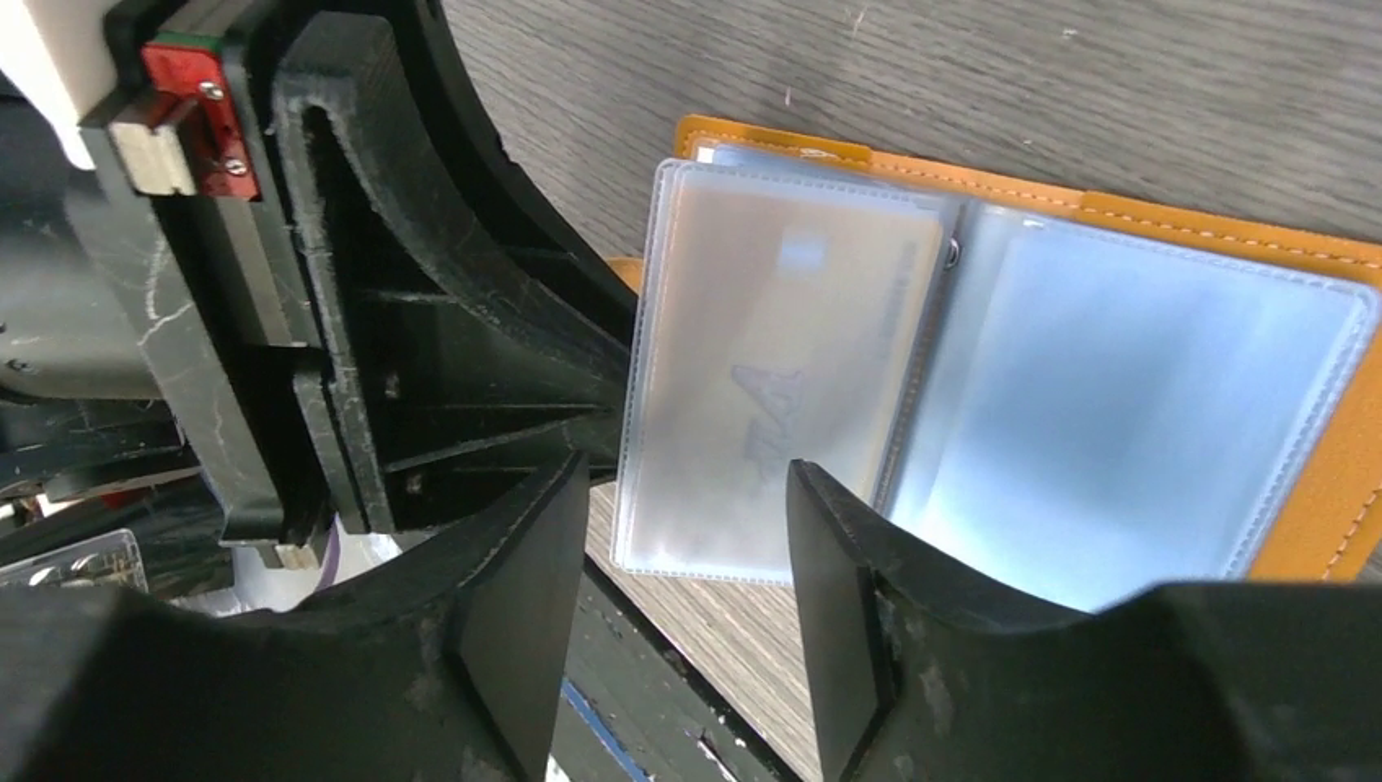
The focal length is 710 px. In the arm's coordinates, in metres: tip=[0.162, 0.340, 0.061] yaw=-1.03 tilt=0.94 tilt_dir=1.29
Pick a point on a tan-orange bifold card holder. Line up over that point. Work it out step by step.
Tan-orange bifold card holder: pixel (1327, 528)
Going straight down, the gripper lands at: (810, 425)
Gap right in the picture ≈ 0.103 m
Gap up in the picture ≈ 0.004 m
Picture right, in the arm's axes = (cos(yaw), sin(yaw)) = (cos(-1.03), sin(-1.03)) = (0.515, -0.857)
Picture up, in the arm's axes = (-sin(yaw), cos(yaw)) = (0.857, 0.515)
Move = gap right × picture right + gap up × picture up = 0.103 × (0.515, -0.857) + 0.004 × (0.857, 0.515) = (0.056, -0.086) m
Goal = tip + move = (0.162, 0.340) + (0.056, -0.086) = (0.218, 0.254) m
Length of the move = √(0.056² + (-0.086)²) = 0.103 m
Lined up to begin with (within 0.02 m)? 0.103 ≥ 0.02, so no
